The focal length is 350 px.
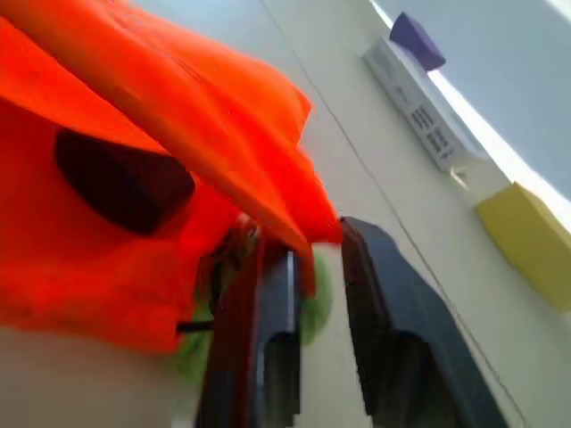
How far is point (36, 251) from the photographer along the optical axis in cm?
10.6

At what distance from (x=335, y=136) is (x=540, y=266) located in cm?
24.7

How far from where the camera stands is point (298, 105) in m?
0.208

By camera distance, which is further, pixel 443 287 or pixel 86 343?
pixel 443 287

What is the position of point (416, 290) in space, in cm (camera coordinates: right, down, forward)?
(2.5, 1.4, 6.6)

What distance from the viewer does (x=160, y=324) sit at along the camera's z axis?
0.109 meters

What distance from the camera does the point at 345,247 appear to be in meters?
0.082

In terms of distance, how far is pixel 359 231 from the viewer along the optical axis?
3.15 inches

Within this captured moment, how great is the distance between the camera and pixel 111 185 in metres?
0.120

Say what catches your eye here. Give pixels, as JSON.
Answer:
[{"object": "blurred green ring", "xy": [315, 300]}]

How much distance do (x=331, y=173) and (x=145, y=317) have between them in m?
0.169

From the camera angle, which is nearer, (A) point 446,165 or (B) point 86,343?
(B) point 86,343

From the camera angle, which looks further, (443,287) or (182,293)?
(443,287)

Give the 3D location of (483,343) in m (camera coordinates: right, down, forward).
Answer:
(0.137, 0.089, 0.236)

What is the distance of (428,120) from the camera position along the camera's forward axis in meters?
0.393

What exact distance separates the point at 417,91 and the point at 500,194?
0.482 ft

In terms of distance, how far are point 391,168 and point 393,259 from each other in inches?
10.06

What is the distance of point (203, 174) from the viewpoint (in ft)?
0.231
